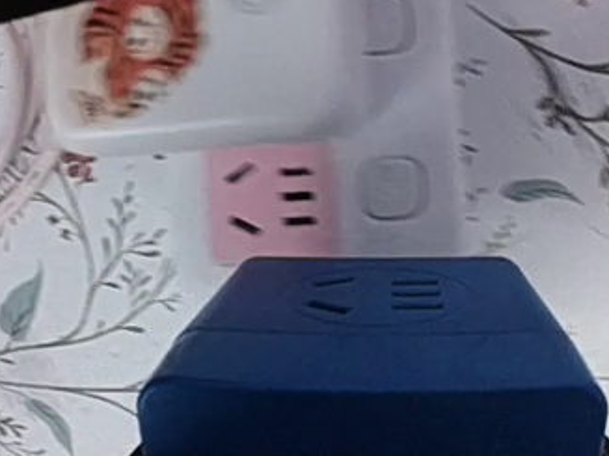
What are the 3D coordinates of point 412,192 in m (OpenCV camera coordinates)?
(0.027, -0.009, 0.157)

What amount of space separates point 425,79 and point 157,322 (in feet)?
0.378

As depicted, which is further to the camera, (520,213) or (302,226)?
(520,213)

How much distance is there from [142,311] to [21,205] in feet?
0.182

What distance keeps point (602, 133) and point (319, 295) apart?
0.121m

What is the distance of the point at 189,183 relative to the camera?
0.642 ft

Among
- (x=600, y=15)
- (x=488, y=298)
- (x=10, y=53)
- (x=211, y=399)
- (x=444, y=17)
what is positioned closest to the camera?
(x=211, y=399)

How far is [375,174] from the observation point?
6.20 inches

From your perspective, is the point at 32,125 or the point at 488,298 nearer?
the point at 488,298

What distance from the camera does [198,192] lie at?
0.195 m

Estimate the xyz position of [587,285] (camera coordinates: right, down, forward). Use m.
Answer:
(0.086, 0.020, 0.182)

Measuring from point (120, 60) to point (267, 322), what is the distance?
5.1cm

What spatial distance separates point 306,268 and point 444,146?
0.060 metres

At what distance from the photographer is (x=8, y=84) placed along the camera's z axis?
201mm

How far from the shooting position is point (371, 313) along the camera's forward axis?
9.3 cm

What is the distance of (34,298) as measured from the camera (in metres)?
0.209

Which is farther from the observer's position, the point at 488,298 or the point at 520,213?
the point at 520,213

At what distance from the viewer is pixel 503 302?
95 millimetres

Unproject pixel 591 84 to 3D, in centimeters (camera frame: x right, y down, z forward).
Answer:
(8.6, -4.2, 17.4)

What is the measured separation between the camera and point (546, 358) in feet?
0.246

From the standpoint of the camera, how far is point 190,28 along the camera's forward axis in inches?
3.94

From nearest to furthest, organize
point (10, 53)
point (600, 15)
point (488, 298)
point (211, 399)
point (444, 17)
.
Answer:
point (211, 399) < point (488, 298) < point (444, 17) < point (600, 15) < point (10, 53)
